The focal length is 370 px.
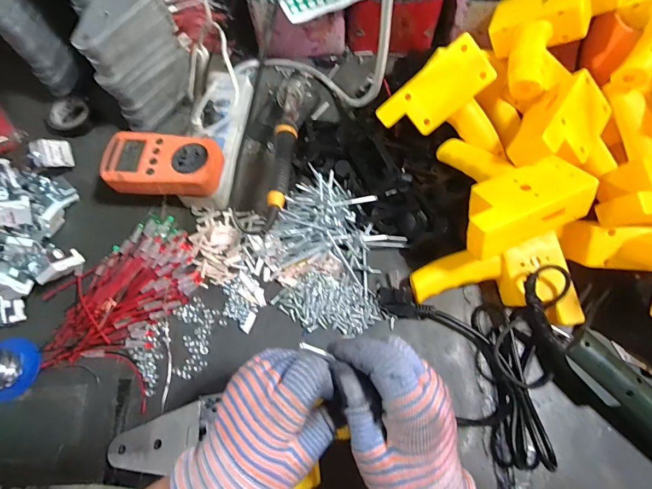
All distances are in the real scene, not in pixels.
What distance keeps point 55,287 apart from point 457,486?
1.518 ft

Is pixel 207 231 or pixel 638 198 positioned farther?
pixel 207 231

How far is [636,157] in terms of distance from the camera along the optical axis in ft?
1.21

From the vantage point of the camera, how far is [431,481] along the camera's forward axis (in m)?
0.21

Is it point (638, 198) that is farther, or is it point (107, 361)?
point (107, 361)

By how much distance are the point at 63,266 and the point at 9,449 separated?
0.19 meters

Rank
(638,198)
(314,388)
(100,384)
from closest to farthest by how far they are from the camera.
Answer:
1. (314,388)
2. (638,198)
3. (100,384)

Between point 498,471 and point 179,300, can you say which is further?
point 179,300

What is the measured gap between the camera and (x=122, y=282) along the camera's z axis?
0.42 m

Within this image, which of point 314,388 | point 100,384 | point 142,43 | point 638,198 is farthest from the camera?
point 142,43

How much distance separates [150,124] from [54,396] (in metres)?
0.35

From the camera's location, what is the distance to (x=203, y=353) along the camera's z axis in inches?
15.60

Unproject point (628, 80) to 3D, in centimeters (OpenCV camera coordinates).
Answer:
(31.6, -17.1, 38.3)

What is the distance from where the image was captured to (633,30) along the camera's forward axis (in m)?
0.41

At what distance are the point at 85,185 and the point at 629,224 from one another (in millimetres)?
639

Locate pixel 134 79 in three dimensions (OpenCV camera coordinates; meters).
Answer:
(-0.237, -0.205, 0.454)

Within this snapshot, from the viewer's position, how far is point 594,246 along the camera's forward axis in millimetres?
378

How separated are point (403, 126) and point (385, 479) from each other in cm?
38.9

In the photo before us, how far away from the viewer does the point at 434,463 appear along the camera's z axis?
0.21m

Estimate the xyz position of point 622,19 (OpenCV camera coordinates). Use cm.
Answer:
(33.7, -25.6, 41.8)

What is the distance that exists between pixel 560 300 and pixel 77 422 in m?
0.51

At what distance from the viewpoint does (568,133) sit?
0.36 m

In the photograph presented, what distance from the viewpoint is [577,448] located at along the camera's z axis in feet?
1.19
